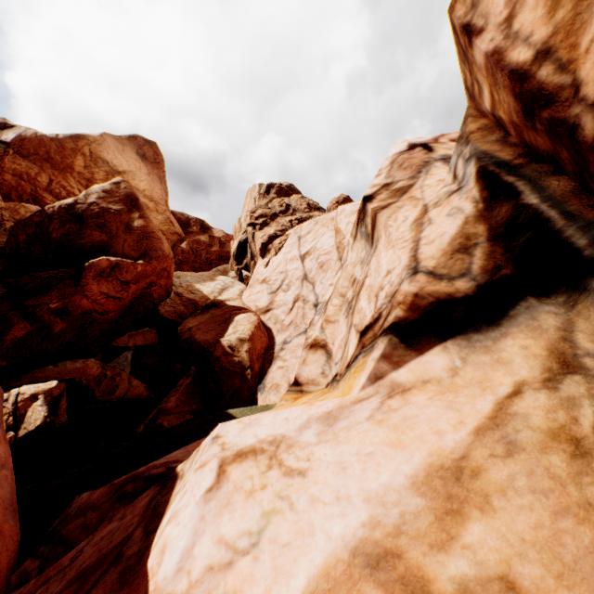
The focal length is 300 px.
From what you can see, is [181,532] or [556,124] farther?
[181,532]

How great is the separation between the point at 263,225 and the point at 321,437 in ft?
87.2

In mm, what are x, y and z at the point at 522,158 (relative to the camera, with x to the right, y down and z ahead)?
(3876, -2380, 5094)

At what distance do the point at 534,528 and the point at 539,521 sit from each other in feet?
0.30

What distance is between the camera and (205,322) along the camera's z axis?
75.4 feet

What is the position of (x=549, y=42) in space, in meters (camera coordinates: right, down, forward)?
(3.10, -3.12, 3.63)

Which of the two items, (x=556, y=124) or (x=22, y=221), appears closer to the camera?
(x=556, y=124)

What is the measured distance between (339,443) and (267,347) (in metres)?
17.0

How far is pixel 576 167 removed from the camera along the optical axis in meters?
3.98

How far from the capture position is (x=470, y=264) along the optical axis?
4.79 m

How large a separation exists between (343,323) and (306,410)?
134 inches

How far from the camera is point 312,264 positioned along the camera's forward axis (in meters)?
21.7

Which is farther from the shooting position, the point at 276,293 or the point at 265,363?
the point at 276,293

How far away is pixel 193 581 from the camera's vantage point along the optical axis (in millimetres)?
3293

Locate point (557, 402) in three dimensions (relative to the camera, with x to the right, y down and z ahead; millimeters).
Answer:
(2976, 1204, 3395)

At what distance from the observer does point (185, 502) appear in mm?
4418

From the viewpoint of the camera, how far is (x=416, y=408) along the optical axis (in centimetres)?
410

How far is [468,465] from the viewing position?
319cm

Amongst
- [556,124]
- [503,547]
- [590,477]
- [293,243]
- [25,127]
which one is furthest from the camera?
[25,127]

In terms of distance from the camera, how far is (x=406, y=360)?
4.77m

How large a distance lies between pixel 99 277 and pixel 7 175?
70.5 feet

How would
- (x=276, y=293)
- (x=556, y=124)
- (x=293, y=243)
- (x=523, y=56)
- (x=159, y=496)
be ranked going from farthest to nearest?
(x=293, y=243) → (x=276, y=293) → (x=159, y=496) → (x=523, y=56) → (x=556, y=124)

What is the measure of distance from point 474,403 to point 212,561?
367 cm
